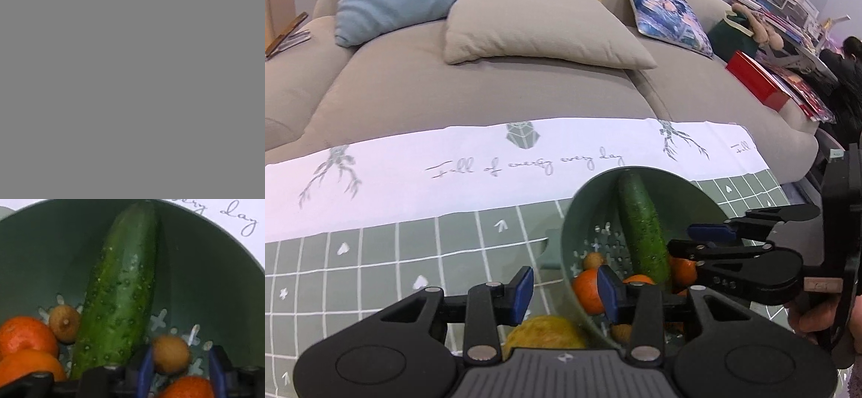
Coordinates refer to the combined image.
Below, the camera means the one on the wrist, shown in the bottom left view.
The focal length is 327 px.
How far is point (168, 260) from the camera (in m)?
0.21
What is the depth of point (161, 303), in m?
0.23
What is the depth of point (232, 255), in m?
0.18
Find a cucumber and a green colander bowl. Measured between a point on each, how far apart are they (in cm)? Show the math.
Cucumber: at (121, 287), depth ~ 16.7 cm
Green colander bowl: at (229, 261), depth ~ 18.3 cm
Difference in the image plane ~ 6.0 cm
Depth difference = 18.3 - 16.7 = 1.6 cm
Straight-line distance = sqrt(difference in the image plane**2 + depth difference**2) = sqrt(6.0**2 + 1.6**2) = 6.2 cm
